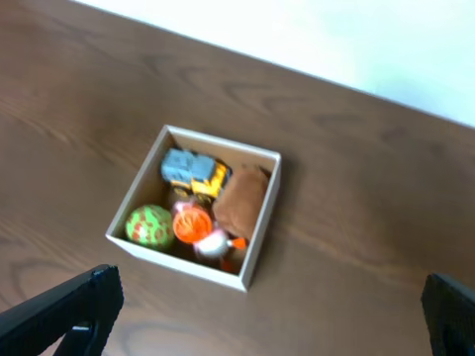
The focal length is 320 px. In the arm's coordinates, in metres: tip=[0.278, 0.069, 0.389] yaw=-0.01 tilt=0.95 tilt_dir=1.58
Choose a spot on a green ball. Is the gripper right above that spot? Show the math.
Green ball: pixel (149, 222)
Where the gripper would land: (277, 345)
Offset right in the picture ≈ -0.168 m
Offset up in the picture ≈ 0.140 m
Picture right, in the arm's axes = (cos(yaw), sin(yaw)) = (cos(-0.01), sin(-0.01)) = (1.000, -0.010)
Picture up, in the arm's axes = (-sin(yaw), cos(yaw)) = (0.010, 1.000)
Move = offset right × picture right + offset up × picture up = -0.168 × (1.000, -0.010) + 0.140 × (0.010, 1.000) = (-0.167, 0.142) m
Goal = tip + move = (0.278, 0.069) + (-0.167, 0.142) = (0.111, 0.211) m
Length of the move = √((-0.167)² + 0.142²) = 0.219 m
Lined up (within 0.02 m)? 0.219 ≥ 0.02, so no
